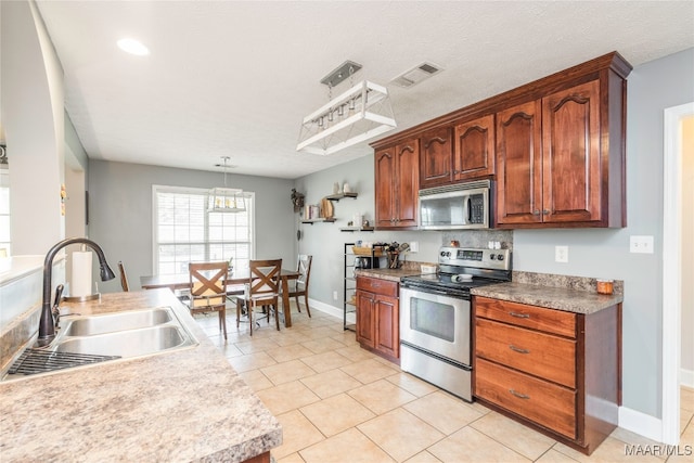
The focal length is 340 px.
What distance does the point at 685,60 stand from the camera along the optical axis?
81.4 inches

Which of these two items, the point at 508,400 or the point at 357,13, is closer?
the point at 357,13

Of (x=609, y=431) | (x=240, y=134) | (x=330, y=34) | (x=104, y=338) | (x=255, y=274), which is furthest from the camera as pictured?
(x=255, y=274)

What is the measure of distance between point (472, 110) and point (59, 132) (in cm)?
297

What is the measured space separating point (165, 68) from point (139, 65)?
15cm

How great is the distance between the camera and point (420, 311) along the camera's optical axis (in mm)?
3053

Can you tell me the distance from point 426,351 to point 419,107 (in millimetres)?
2126

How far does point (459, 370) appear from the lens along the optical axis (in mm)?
2688

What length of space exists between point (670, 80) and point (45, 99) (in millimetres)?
3731

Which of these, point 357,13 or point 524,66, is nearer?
point 357,13

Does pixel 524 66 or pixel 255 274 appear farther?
pixel 255 274

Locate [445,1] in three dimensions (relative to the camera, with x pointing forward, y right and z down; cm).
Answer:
(161, 46, -108)

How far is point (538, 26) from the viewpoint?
1.80 metres

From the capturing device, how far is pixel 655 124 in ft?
7.11

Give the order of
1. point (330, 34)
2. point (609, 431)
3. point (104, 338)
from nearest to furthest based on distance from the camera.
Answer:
point (104, 338) < point (330, 34) < point (609, 431)

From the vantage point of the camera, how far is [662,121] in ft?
7.02

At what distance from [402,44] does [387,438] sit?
2.41 m

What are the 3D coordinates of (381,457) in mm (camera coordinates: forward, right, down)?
(2006, 200, 1324)

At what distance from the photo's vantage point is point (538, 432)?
2.23 metres

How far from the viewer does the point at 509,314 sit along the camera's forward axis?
2354 millimetres

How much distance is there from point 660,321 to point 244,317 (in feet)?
16.0

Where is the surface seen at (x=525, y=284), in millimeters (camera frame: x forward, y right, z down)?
(2777, 1449, 432)

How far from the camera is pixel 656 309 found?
7.10ft
